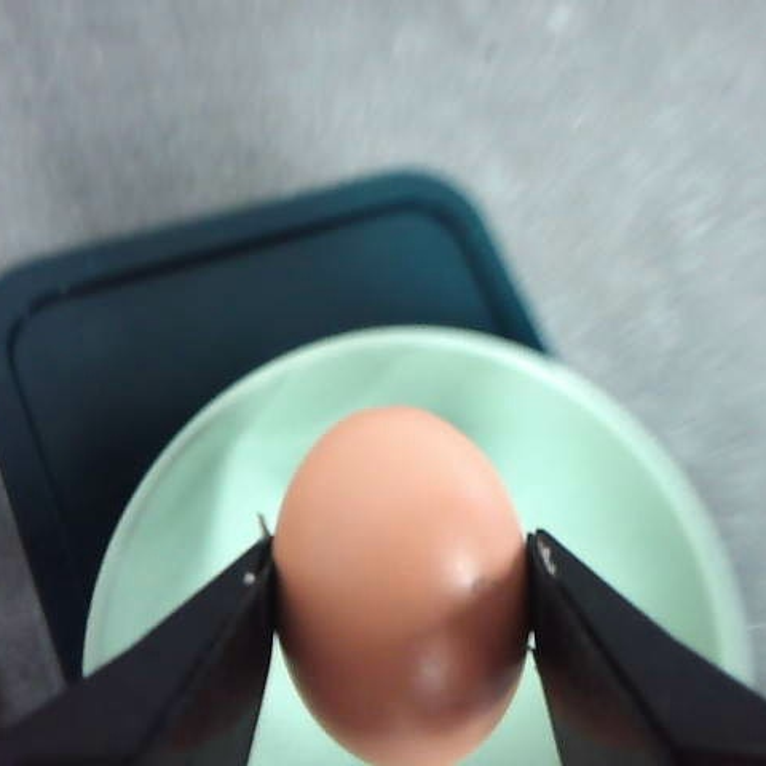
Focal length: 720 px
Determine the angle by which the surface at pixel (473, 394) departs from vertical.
21°

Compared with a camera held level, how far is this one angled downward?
67°

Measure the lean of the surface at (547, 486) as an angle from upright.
25°

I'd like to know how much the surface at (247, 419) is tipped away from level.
61°

